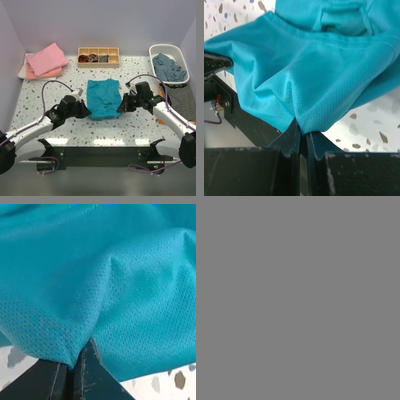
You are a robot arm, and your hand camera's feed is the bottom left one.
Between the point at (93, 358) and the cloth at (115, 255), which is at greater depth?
cloth at (115, 255)
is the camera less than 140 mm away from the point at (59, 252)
no
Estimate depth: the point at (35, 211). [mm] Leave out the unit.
210
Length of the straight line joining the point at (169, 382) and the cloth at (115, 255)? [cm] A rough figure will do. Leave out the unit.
21
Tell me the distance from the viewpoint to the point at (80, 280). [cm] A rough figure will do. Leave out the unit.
15
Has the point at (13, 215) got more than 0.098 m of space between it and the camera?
yes
